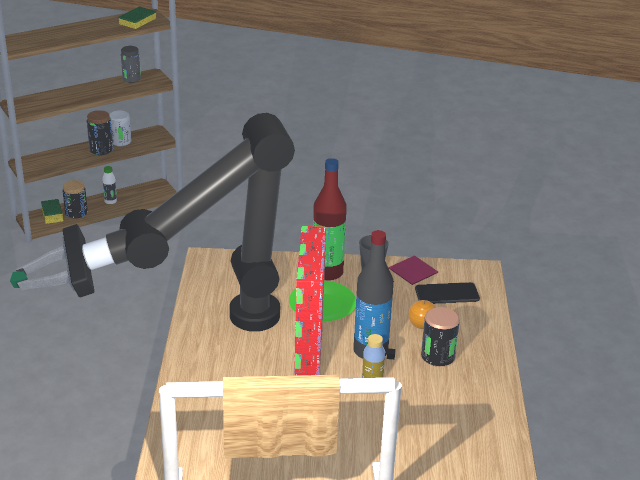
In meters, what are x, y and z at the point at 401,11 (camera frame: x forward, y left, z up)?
(5.399, -0.380, 1.067)

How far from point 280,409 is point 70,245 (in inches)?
25.18

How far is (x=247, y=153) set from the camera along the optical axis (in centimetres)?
233.1

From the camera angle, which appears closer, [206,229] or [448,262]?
[448,262]

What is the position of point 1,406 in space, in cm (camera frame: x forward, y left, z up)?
(336.1, 92.6, -48.4)

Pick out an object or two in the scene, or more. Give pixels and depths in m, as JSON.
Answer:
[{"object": "box", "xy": [309, 300], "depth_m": 2.281}, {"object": "bottle", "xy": [373, 297], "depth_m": 2.395}]

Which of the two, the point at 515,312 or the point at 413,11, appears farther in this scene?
the point at 413,11

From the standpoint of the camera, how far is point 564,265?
4.042 meters

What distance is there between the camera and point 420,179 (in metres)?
4.501

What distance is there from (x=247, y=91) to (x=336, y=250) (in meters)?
2.520

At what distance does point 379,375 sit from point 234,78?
3006 mm

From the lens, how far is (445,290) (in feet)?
8.839

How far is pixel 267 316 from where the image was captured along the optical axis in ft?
8.362

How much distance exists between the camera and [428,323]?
242.9 centimetres

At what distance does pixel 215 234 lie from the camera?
414.0 cm

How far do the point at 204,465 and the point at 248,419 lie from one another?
10.20 inches

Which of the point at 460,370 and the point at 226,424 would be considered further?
the point at 460,370

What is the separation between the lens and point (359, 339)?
8.109 ft
